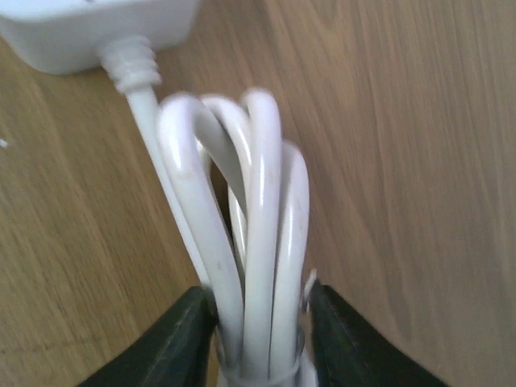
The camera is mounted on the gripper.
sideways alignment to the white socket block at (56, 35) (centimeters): left 4.3
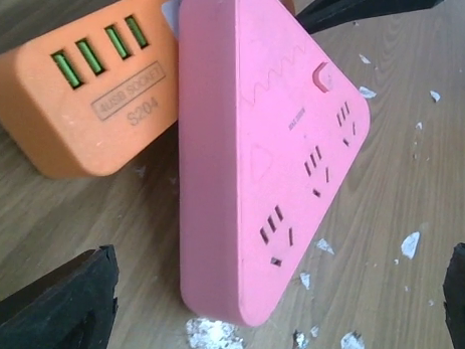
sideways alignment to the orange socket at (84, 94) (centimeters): left 6.3
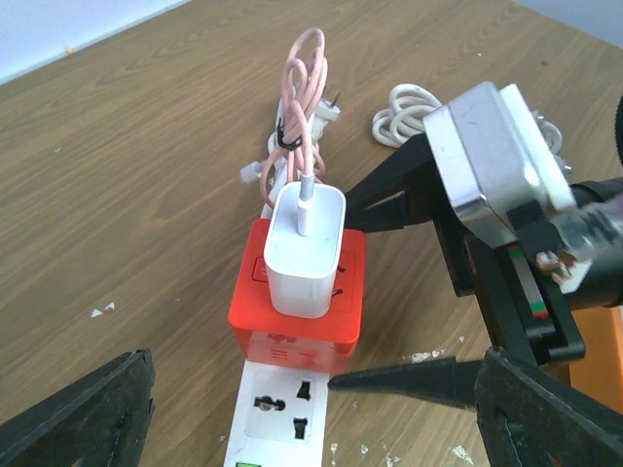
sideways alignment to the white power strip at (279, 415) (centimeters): left 1.7
